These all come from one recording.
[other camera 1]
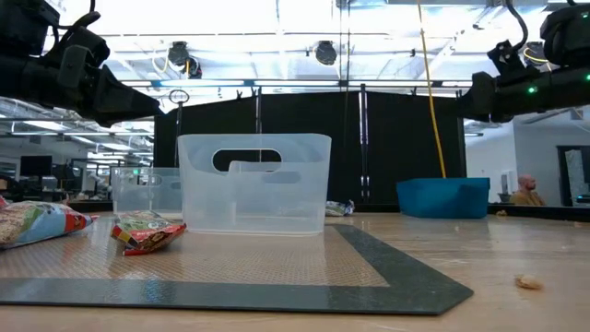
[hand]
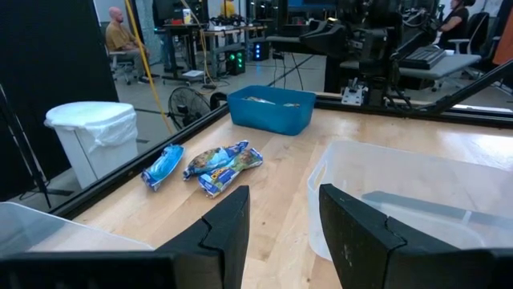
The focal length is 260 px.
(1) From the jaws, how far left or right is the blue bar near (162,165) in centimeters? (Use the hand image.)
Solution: Left by 16.4 centimetres
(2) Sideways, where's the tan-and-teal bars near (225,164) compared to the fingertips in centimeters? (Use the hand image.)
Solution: Left by 6.5 centimetres
